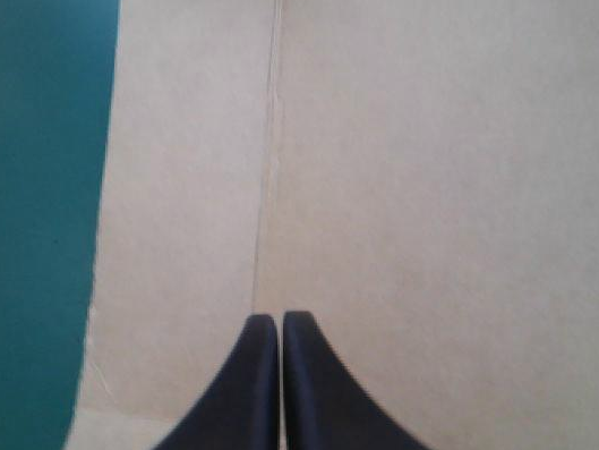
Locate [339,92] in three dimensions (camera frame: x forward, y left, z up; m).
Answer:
(0.330, -0.023, 0.078)

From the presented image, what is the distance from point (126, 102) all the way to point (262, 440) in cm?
34.2

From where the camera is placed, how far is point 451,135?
1.004 ft

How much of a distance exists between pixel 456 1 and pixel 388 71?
5.3cm

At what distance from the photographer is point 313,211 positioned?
0.32 metres

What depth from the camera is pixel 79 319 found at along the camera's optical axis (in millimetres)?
351

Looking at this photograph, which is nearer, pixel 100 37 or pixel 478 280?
pixel 478 280

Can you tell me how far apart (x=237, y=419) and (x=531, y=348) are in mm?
231

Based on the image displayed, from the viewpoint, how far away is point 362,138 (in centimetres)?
32.0

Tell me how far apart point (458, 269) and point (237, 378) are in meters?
0.22

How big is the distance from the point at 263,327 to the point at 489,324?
0.662ft

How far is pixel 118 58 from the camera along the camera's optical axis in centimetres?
38.5

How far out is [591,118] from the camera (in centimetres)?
28.8

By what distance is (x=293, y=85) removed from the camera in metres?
0.34

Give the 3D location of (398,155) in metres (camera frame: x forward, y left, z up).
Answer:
(0.313, -0.054, 0.038)

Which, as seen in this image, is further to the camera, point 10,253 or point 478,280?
point 10,253

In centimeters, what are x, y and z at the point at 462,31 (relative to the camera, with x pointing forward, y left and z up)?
(31.5, -9.0, 10.8)

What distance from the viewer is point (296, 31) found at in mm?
347

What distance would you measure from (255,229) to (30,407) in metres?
0.18

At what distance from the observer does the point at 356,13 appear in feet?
1.10
